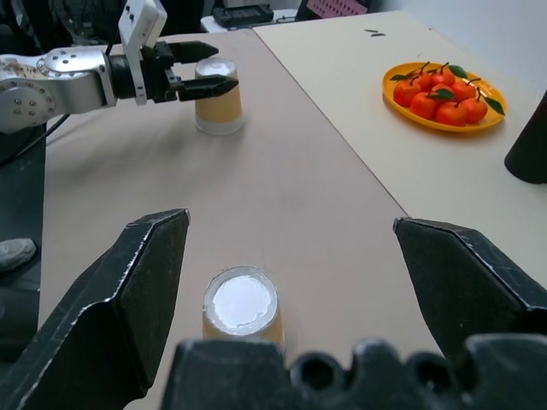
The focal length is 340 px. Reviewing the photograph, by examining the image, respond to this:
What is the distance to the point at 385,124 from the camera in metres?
0.52

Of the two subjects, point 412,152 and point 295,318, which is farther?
point 412,152

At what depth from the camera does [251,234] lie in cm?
36.4

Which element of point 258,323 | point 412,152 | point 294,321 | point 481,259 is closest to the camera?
point 481,259

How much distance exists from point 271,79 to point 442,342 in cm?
56.9

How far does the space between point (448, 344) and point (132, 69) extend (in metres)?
0.37

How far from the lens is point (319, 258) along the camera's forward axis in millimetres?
349

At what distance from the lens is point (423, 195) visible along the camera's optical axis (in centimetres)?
41.9

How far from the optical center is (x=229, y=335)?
0.711ft

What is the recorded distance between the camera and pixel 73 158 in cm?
41.9

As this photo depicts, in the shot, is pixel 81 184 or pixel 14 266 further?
pixel 14 266

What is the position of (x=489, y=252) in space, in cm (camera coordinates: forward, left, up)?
(6.7, -4.4, -1.0)

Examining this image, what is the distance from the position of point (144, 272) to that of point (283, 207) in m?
0.33

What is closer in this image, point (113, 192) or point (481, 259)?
point (481, 259)

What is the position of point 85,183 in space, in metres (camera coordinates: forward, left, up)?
(0.394, 0.220, 0.023)

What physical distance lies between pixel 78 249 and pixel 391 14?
0.85 m

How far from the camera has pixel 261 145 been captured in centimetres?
46.5

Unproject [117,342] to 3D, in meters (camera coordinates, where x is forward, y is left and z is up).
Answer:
(0.060, 0.028, -0.025)

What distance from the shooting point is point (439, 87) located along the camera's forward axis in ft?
1.69

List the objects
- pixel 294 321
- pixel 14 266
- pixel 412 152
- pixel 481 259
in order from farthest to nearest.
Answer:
pixel 14 266 → pixel 412 152 → pixel 294 321 → pixel 481 259

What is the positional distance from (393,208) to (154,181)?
28.8 centimetres

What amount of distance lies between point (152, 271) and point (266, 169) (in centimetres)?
36.9

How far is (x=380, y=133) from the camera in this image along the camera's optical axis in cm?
49.9
